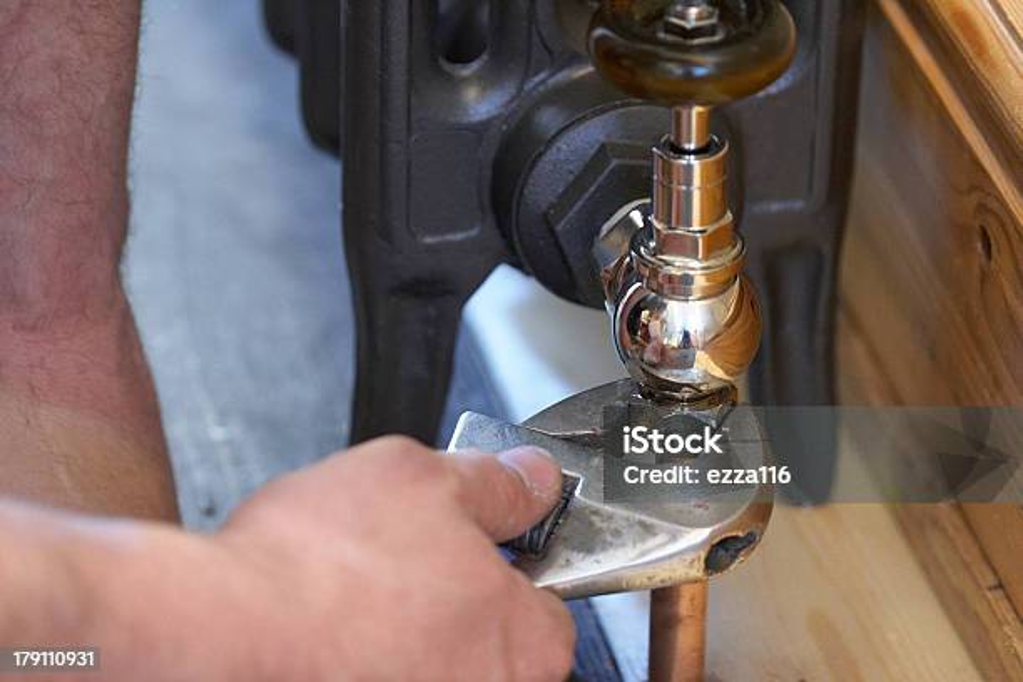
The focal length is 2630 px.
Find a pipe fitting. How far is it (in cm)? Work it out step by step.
Position in the image: (681, 281)
Edges: (671, 137), (687, 402)
Apparent size = √((687 - 671)² + (402 - 137)²) = 265 px
True size ≈ 7.1 cm
Depth = focal length · true size / apparent size = 2630 · 7.1 / 265 = 70.5 cm
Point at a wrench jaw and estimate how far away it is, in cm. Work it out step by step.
Position in the image: (629, 527)
Edges: (448, 450), (756, 544)
Apparent size = √((756 - 448)² + (544 - 450)²) = 322 px
True size ≈ 8.7 cm
Depth = focal length · true size / apparent size = 2630 · 8.7 / 322 = 71.1 cm
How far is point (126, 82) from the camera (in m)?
0.898
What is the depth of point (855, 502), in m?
0.915
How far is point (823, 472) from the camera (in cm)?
91.6
